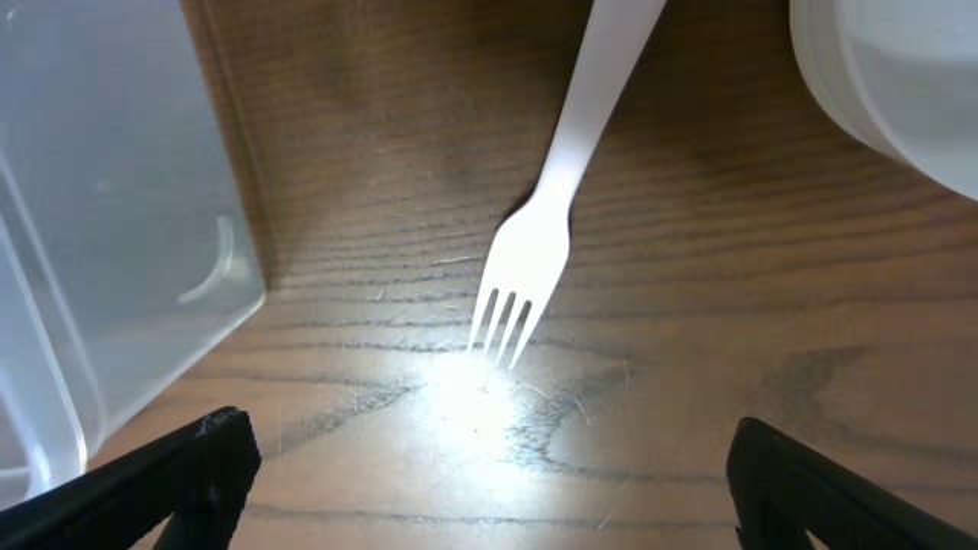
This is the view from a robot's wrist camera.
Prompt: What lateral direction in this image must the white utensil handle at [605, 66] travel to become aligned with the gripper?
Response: Left

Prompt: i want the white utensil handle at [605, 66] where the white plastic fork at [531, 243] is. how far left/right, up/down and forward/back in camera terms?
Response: 21 millimeters left, 52 millimeters down, 20 millimeters forward

